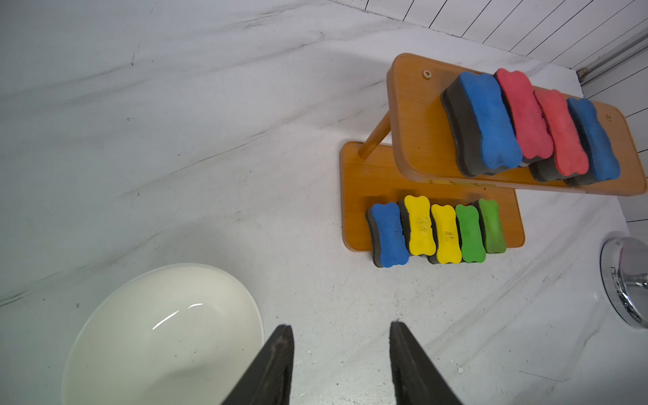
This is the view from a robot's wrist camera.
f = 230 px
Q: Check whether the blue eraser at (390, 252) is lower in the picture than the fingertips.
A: no
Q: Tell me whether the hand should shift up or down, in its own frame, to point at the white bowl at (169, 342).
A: down
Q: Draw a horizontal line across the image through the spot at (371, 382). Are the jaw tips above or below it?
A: above
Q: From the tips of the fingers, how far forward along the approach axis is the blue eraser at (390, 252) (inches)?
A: 5.7
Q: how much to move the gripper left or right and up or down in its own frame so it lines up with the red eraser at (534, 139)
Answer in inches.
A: right: 5.8, up: 2.0
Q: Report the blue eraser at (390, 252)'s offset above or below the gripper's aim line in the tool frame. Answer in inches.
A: down: 2.9
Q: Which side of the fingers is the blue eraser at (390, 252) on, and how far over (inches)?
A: right: 2.4
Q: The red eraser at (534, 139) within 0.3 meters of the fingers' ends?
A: yes
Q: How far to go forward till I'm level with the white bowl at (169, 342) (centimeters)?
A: 7.0
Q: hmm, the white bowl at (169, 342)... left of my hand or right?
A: left
